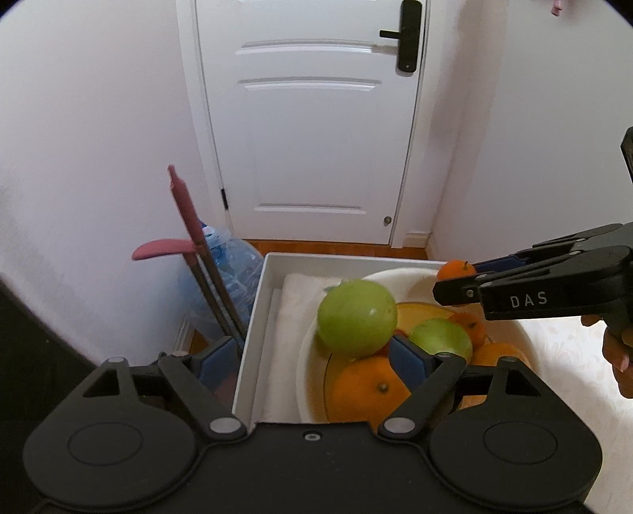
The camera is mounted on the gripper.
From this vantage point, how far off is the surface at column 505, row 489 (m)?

I'd estimate 0.035 metres.

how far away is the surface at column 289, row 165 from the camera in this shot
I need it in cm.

110.5 centimetres, roughly.

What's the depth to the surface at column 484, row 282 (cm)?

Estimated at 14.5 centimetres.

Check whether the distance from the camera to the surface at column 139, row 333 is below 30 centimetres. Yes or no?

no

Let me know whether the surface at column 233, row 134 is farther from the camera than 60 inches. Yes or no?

no

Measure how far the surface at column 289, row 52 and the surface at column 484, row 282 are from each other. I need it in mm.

Straight line: 976 millimetres.

